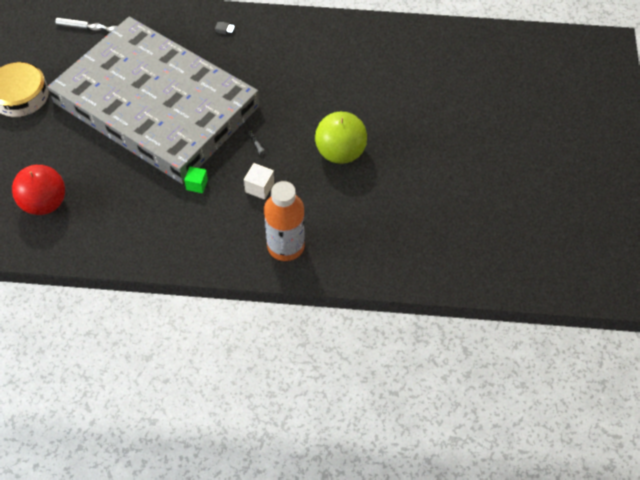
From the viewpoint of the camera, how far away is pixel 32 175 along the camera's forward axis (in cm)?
119.1

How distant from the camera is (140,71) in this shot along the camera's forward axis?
1.330 m

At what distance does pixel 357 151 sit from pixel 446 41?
0.976 ft

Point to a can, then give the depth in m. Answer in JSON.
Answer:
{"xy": [21, 89], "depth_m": 1.313}

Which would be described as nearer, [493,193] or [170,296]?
[493,193]

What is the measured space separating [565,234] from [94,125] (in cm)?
70.5

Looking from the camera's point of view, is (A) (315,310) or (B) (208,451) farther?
(A) (315,310)

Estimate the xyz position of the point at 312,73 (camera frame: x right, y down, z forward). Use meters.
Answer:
(-0.012, -0.262, 1.381)

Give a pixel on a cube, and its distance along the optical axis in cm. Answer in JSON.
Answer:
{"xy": [196, 179], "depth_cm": 124.3}

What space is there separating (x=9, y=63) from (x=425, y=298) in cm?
75.6

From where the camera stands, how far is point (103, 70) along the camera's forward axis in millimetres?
1330

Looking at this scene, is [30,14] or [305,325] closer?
[30,14]

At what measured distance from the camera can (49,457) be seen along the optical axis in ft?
6.135

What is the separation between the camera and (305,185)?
4.163ft

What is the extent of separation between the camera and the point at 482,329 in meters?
2.035

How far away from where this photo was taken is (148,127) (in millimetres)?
1274

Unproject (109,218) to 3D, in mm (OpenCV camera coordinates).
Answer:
(-297, -30, 1237)

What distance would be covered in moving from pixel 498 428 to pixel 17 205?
1.150m

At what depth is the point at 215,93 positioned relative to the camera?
1.308 metres
